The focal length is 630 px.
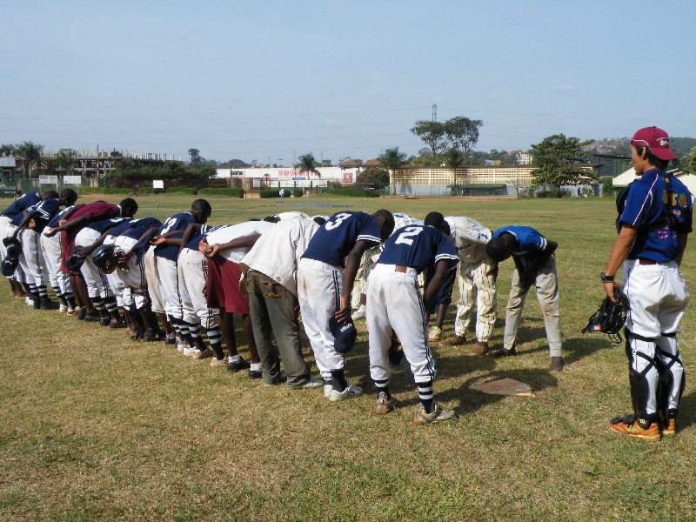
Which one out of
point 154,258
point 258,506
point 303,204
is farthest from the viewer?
point 303,204

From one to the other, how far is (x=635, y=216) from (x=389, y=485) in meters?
2.94

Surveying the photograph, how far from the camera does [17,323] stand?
1095 cm

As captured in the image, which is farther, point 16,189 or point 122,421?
point 16,189

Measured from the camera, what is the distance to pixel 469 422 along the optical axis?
6.04 meters

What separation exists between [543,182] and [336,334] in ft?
238

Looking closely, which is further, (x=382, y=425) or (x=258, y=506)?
(x=382, y=425)

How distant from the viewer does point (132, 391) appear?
718 cm

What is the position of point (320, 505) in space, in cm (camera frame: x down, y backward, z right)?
(176, -455, -20)

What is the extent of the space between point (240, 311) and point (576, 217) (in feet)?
103

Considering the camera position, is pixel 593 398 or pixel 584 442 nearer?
pixel 584 442

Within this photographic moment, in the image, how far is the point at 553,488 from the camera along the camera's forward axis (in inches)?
186

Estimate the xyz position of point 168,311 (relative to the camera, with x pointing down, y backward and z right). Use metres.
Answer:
(0.71, -8.80, -2.51)

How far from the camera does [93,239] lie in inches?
403

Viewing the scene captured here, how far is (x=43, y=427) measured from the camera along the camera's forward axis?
6.16 metres

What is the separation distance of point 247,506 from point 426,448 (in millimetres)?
1680

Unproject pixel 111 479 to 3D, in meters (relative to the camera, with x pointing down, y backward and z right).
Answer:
(1.74, -5.01, -1.88)

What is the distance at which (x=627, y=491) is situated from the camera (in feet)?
15.2

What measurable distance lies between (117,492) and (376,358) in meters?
2.60

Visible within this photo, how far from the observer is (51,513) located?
450 cm

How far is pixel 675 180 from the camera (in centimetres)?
545

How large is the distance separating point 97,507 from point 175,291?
433 cm

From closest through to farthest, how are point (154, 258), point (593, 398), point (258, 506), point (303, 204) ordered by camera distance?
point (258, 506) < point (593, 398) < point (154, 258) < point (303, 204)
